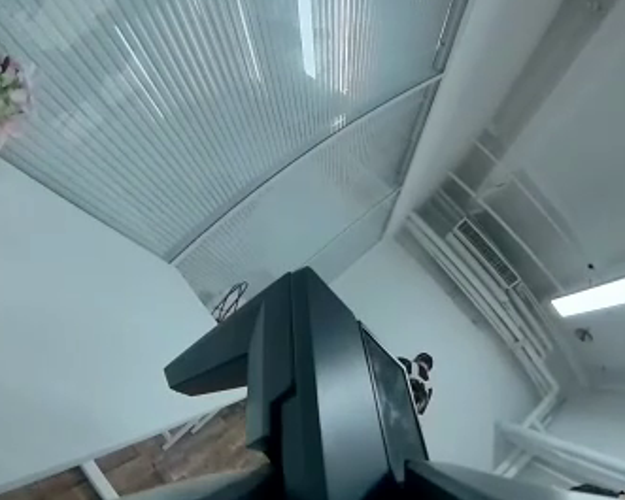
[request] In the actual world, the surface at (x=240, y=259) is how far from the surface at (x=535, y=340)?
[reply] About 3.03 m
[request] Say how far the surface at (x=235, y=221) is from the surface at (x=461, y=233).
[reply] About 2.29 m
[request] What's the spatial distance between the surface at (x=533, y=282) and the surface at (x=112, y=380)?
[reply] About 3.47 m
[request] distance from camera to the surface at (x=533, y=282)?
[reply] About 2.57 m
[request] In this picture, how far from the camera is the surface at (x=235, y=221)?
[reply] About 1.19 m
[request] What's the z-distance of the surface at (x=461, y=233) from the camera?
[reply] About 2.64 m
[request] distance camera the surface at (x=112, y=380)
[reply] About 0.32 m
